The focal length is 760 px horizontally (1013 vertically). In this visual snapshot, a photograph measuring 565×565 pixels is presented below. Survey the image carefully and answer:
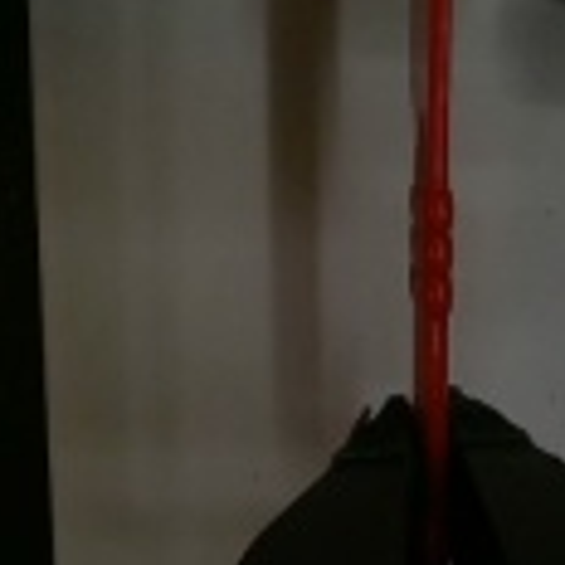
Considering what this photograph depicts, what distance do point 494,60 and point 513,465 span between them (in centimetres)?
8.2

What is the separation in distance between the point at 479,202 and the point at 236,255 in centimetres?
5.3

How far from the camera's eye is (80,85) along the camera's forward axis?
0.544 ft

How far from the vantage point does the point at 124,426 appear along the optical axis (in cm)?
17.2

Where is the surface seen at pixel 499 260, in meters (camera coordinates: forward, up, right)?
(0.160, 0.004, 0.047)

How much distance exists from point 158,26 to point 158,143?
0.059 ft

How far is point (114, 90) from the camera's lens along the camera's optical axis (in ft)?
0.541

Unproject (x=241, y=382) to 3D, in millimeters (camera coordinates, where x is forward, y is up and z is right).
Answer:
(169, -16, -9)

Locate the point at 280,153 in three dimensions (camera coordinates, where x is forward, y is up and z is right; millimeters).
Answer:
(163, 20, 0)

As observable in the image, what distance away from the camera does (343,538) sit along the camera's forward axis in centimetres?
8.4

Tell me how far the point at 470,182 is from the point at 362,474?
77mm

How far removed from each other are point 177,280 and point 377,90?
52mm

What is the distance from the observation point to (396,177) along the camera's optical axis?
16.1 centimetres

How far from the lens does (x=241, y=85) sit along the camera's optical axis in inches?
6.38

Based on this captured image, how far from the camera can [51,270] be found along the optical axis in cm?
17.0

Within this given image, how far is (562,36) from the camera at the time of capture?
0.153 metres

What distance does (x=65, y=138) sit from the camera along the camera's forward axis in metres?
0.167

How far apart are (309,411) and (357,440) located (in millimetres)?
61
